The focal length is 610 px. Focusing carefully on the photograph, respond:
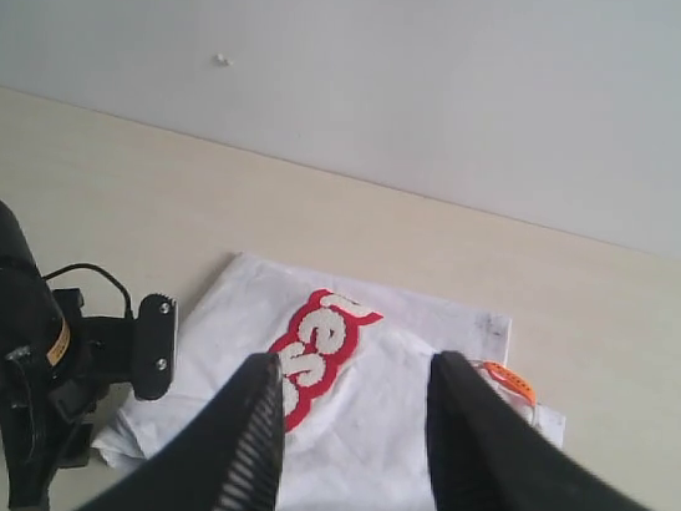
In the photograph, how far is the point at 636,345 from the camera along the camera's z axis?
0.579 meters

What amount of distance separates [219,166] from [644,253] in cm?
50.6

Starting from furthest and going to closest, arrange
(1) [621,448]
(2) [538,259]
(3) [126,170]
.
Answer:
(3) [126,170] → (2) [538,259] → (1) [621,448]

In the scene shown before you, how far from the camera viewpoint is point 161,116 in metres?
0.817

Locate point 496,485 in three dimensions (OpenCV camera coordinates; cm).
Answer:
(1.9, 2.7, 7.5)

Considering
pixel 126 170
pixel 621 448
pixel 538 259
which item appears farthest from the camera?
pixel 126 170

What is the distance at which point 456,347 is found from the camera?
1.917 ft

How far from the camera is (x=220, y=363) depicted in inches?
22.63

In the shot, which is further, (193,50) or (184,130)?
(184,130)

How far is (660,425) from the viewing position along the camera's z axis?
52.6 centimetres

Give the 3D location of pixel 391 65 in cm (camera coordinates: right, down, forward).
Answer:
(5.1, -19.0, 60.5)

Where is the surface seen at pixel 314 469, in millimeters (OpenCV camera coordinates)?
(-21, 173, 510)

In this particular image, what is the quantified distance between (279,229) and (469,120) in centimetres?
24.3

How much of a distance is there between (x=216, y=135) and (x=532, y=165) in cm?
40.5

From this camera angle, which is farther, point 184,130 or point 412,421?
point 184,130

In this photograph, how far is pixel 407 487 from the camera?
0.496 meters

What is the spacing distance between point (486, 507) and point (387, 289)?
556mm

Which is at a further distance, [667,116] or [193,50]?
[193,50]

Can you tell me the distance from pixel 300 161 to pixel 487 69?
0.284 metres

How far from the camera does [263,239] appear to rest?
2.259 ft

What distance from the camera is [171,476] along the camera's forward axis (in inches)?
3.03

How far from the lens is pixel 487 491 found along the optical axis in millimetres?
79

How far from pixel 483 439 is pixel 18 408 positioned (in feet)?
1.272
